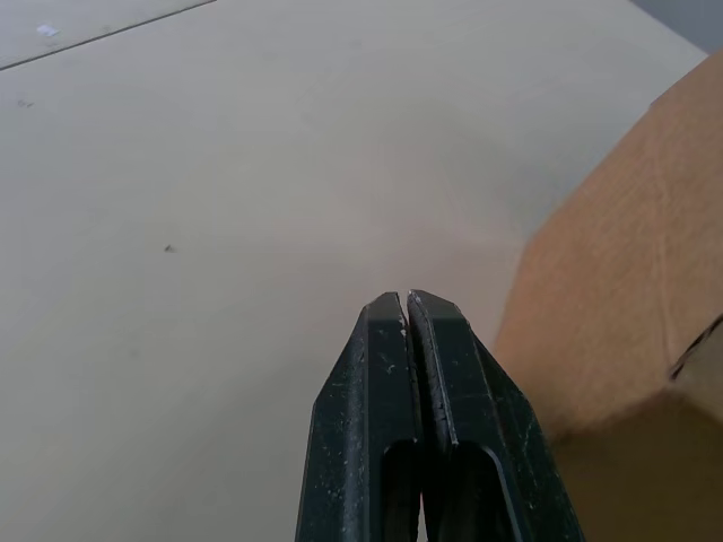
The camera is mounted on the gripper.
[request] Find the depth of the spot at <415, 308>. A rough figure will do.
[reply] ~8 cm
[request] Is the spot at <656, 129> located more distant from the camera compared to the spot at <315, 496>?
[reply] Yes
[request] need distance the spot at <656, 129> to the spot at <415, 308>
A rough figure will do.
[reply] ~8 cm
